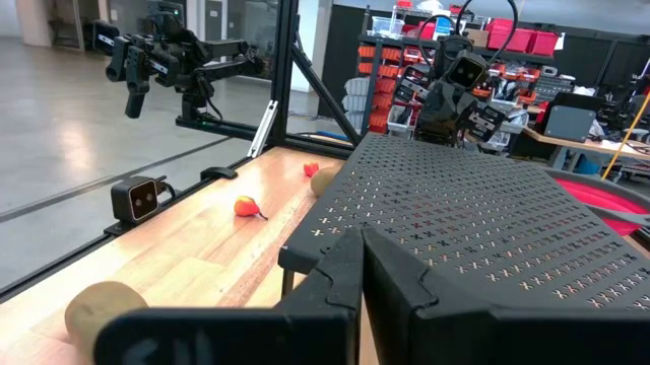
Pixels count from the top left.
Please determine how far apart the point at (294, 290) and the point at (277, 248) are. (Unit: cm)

45.6 cm

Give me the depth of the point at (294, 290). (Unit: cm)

6.0 cm

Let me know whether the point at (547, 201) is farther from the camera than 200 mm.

yep

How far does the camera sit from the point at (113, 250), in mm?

433 mm

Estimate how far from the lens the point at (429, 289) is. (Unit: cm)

6.0 cm

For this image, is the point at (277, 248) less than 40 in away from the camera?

yep

